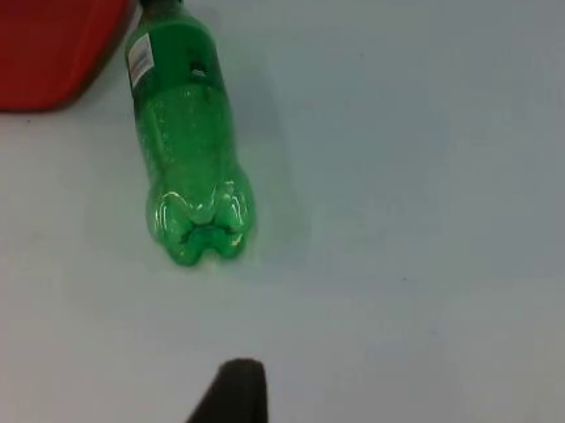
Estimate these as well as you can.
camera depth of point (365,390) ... 0.424 m
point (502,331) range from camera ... 0.443 m
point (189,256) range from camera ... 0.466 m
